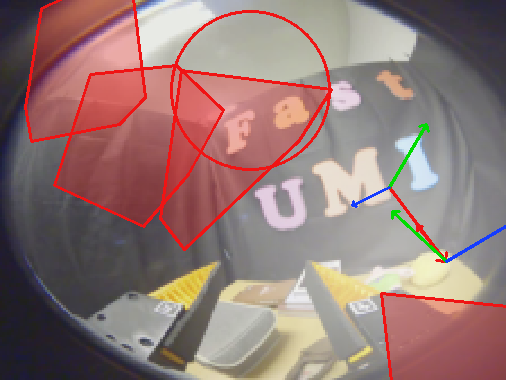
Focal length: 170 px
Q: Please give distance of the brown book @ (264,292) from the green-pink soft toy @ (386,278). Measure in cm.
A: 48.5
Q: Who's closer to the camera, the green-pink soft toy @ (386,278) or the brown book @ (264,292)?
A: green-pink soft toy
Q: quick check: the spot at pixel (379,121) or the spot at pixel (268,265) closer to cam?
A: spot at pixel (379,121)
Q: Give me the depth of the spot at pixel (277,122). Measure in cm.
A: 104.6
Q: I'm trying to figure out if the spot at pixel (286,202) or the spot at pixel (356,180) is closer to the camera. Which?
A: spot at pixel (356,180)
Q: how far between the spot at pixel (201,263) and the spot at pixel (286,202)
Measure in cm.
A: 69.2
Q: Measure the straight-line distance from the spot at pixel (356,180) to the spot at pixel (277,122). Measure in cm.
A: 64.3
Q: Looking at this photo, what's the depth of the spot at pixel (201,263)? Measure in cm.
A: 95.4
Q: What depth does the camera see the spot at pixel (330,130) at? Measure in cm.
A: 86.3
